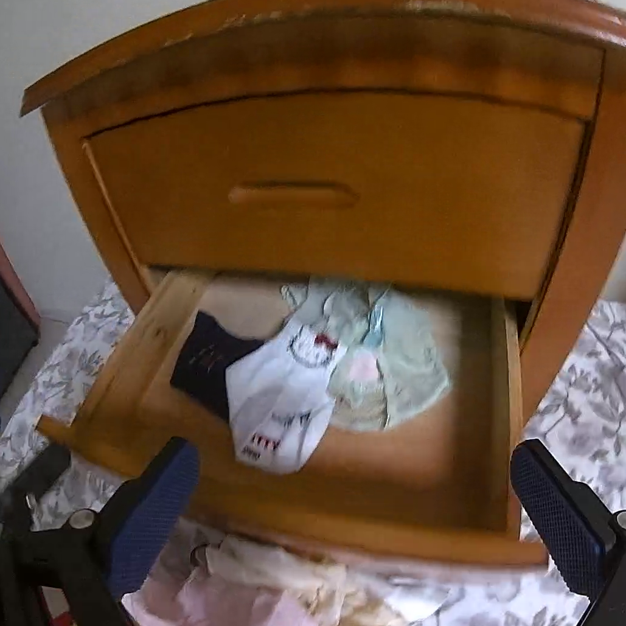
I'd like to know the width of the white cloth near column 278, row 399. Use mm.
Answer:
About 103 millimeters across.
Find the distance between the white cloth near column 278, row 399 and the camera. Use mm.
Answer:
Roughly 319 millimeters.
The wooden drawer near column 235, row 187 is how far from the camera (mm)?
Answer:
Roughly 258 millimeters.
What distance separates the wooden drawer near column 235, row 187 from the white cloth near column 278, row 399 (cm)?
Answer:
About 18.0 centimeters apart.
